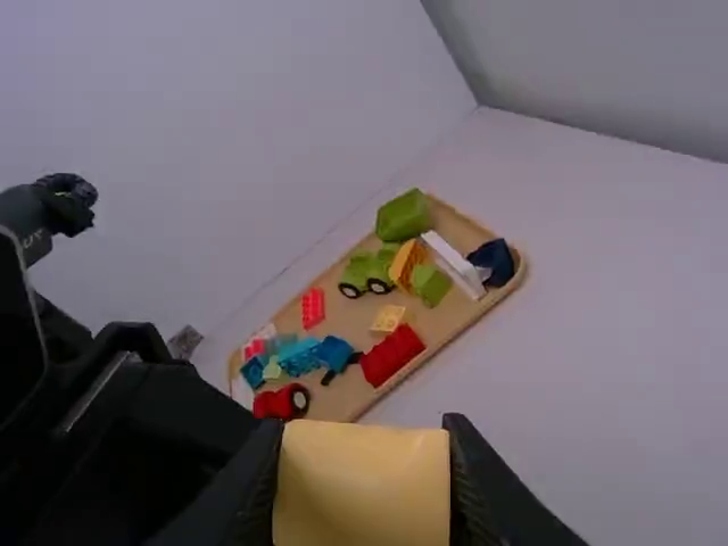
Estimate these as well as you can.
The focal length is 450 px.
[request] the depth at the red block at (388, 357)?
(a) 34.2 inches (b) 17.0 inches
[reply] (b)
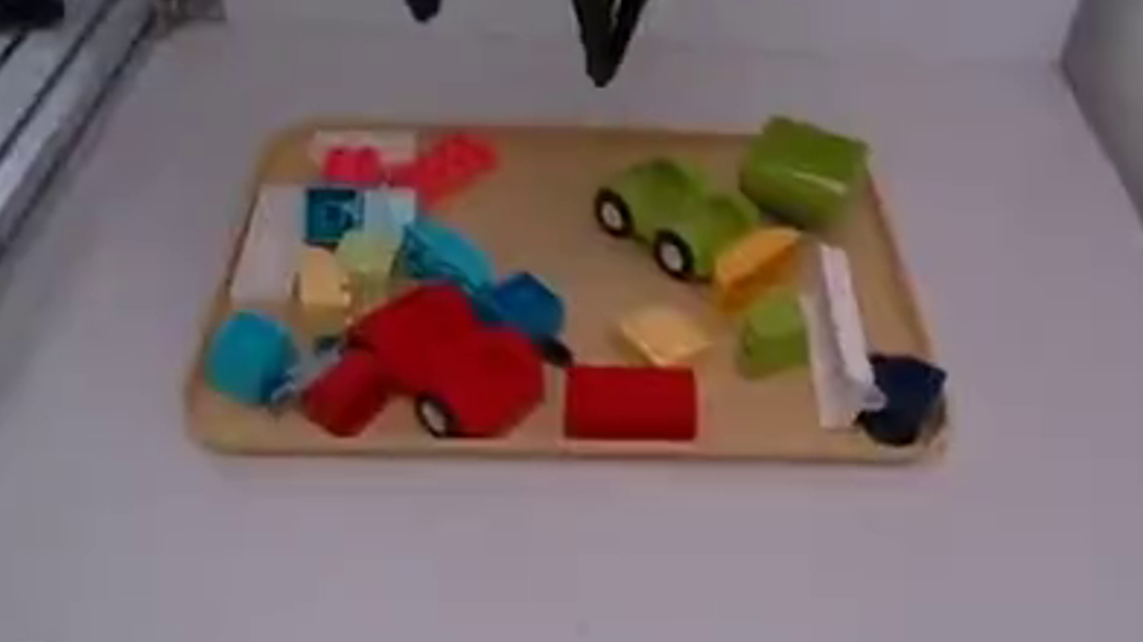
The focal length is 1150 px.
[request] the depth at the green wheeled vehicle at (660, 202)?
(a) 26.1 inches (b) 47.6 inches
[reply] (a)
